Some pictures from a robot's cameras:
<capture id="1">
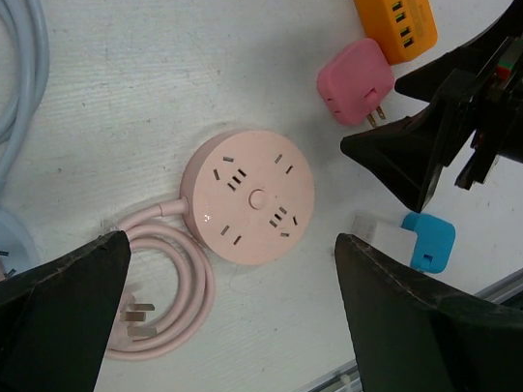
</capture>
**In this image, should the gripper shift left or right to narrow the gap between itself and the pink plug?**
Right.

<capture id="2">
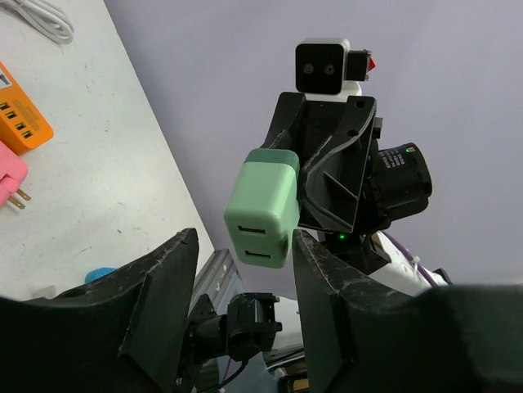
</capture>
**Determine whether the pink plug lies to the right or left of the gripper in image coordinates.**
Left.

